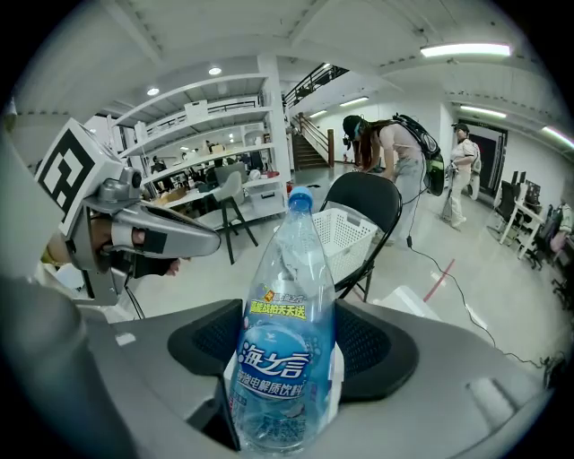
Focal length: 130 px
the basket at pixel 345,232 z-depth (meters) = 0.64
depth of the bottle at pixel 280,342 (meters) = 0.06
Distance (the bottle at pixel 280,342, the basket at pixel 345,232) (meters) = 0.65
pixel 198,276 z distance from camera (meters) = 1.21
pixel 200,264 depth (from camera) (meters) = 1.34
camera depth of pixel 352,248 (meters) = 0.43
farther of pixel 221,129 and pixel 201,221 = pixel 221,129
